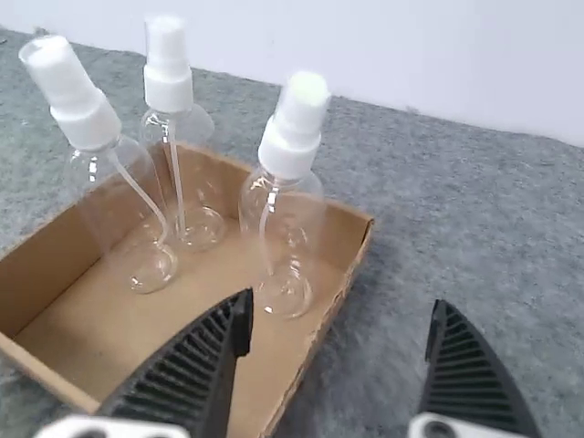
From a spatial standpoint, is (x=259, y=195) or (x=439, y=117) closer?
(x=259, y=195)

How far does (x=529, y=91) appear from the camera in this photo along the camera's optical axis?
0.380 metres

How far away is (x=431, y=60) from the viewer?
15.06 inches

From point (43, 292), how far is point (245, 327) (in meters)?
0.185

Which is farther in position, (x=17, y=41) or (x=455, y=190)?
(x=17, y=41)

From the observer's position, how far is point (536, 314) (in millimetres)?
262

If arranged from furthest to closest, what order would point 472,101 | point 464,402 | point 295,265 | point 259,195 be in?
point 472,101 > point 295,265 > point 259,195 > point 464,402

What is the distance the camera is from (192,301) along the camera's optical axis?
0.841 feet

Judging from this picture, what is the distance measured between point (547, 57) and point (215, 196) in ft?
1.007

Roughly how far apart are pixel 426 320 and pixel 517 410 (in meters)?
0.181

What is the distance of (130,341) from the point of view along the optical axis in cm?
23.7

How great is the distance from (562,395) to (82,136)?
279 millimetres

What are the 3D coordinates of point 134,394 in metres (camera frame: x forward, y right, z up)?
(0.083, -0.034, -0.035)

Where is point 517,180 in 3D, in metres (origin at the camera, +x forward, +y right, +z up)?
(0.348, 0.183, 0.033)

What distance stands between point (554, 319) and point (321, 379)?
0.154m

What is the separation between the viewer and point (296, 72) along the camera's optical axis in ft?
1.383

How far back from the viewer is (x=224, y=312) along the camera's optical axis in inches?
4.54

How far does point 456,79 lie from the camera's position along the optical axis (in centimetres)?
38.9

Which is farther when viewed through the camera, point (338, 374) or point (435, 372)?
point (338, 374)

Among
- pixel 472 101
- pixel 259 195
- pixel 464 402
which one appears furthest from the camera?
pixel 472 101

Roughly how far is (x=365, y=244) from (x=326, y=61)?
24.5cm

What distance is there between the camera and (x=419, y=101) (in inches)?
16.33

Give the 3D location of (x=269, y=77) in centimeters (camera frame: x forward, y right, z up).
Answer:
(43.3, -3.3, 15.0)
